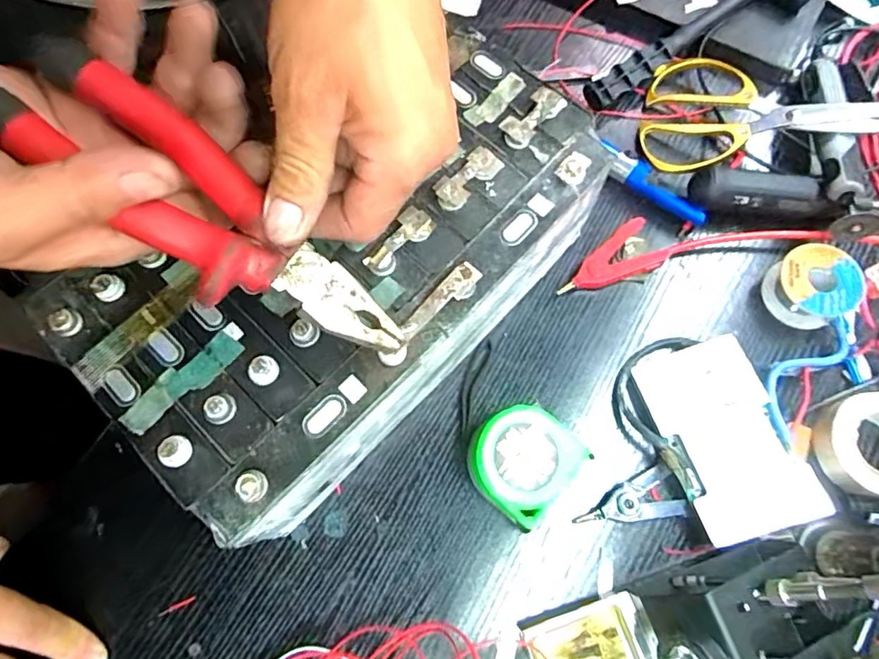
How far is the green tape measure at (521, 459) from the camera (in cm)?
34.4
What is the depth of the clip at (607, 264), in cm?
40.2
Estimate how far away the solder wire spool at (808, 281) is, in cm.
38.5
